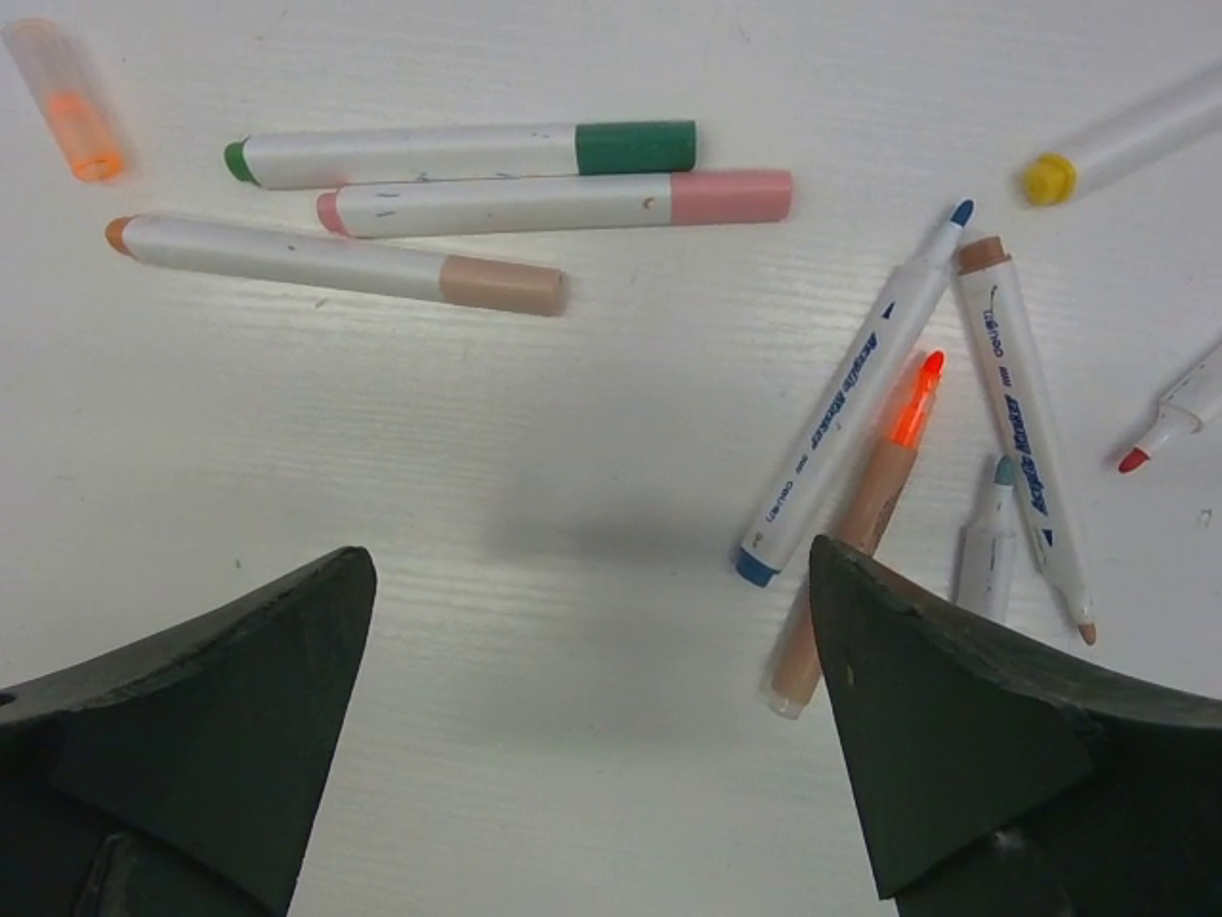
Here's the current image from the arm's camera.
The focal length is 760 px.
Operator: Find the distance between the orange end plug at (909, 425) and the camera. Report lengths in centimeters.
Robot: Looks like 19.6 centimeters.
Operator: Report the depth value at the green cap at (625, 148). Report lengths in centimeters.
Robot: Approximately 18.7 centimeters.
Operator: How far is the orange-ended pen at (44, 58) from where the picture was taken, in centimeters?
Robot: Close to 20.0 centimeters.
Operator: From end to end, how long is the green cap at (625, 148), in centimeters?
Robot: Looks like 3.0 centimeters.
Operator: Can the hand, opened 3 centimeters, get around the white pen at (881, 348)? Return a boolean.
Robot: True
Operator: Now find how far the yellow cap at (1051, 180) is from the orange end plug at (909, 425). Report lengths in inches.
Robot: About 2.7 inches, straight-line.
